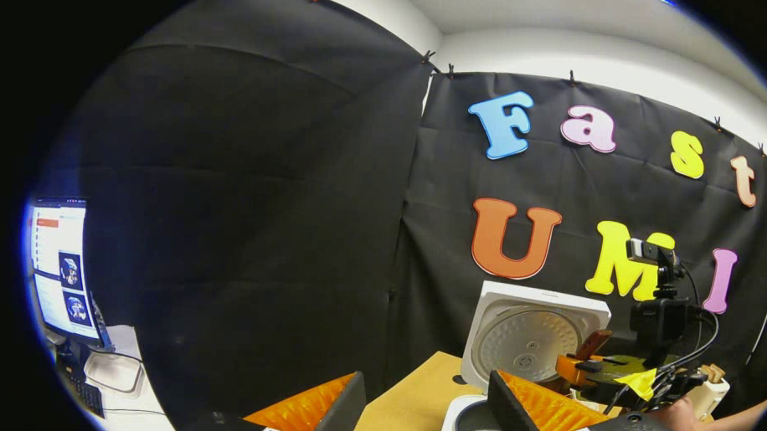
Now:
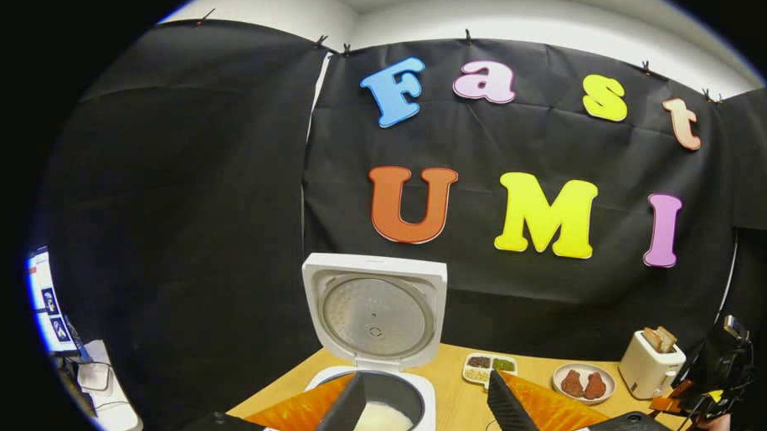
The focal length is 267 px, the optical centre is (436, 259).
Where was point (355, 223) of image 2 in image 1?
[453, 251]
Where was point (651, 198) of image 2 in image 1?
[715, 252]
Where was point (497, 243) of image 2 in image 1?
[588, 286]
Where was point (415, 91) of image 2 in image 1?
[524, 127]
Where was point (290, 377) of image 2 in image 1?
[388, 400]
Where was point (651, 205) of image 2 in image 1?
[714, 258]
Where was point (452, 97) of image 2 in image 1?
[559, 139]
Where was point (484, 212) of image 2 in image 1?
[579, 256]
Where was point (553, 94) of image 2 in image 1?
[647, 148]
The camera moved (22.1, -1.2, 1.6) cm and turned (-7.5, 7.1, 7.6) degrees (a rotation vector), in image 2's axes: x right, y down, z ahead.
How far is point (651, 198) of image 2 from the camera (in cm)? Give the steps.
In image 1: (715, 252)
Lens distortion: too large to triangulate
Estimated depth ≈ 67.5 cm
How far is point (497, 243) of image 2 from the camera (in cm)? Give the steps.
In image 1: (588, 286)
Lens distortion: too large to triangulate
Estimated depth ≈ 83.8 cm
